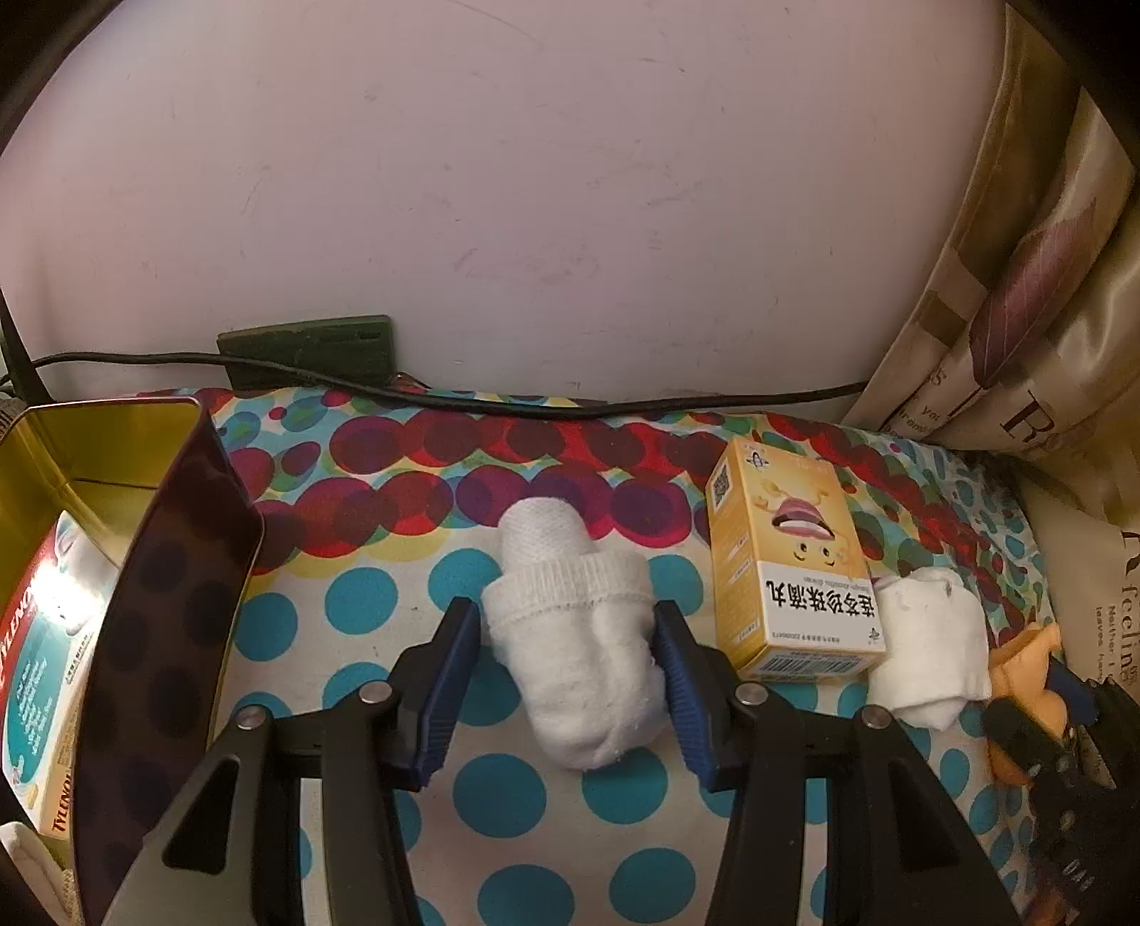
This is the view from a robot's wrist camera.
- To pick up the white sock at (568, 609), how wide is it across, in metres? Leave out the unit.
= 0.038
- Compare the white sock at (568, 609) with the dotted cloth: which one is closer to the camera?
= white sock
- How far apart are the dotted cloth at (382, 506) and the white sock at (568, 609) in real space, point to point, in metres? Leave out the unit.
= 0.085
